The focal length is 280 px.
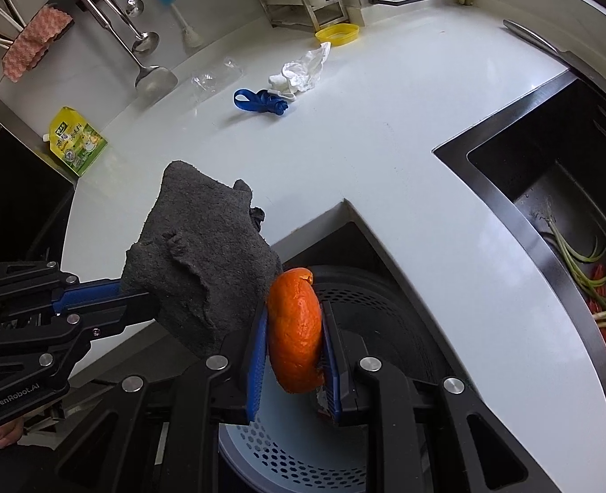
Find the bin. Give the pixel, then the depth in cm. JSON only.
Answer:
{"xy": [290, 457], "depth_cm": 27.4}

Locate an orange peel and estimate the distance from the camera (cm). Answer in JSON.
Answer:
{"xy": [294, 327], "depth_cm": 9.4}

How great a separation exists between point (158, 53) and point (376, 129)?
0.57 meters

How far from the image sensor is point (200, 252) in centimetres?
13.6

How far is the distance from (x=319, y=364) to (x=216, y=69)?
1.625 ft

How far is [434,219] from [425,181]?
0.123ft

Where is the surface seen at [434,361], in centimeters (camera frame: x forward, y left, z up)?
(22.3, -12.5, -10.8)

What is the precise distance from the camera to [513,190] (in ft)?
0.65

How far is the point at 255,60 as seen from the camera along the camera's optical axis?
1.426 ft

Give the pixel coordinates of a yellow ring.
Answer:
(337, 35)

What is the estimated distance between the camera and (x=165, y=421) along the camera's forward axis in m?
0.06

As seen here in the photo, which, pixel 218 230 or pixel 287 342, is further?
pixel 218 230

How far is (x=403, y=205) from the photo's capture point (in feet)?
0.68

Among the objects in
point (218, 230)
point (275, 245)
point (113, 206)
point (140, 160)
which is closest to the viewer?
point (218, 230)

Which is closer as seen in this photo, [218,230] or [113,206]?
[218,230]

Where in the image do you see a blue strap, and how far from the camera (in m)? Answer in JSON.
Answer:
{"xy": [261, 101], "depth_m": 0.323}

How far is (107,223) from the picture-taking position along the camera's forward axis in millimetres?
361

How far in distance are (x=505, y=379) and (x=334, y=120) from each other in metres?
0.29

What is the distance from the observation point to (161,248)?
0.12 meters

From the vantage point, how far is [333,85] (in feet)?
1.02

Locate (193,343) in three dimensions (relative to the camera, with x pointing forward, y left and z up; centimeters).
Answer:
(15.1, 6.6, -5.9)
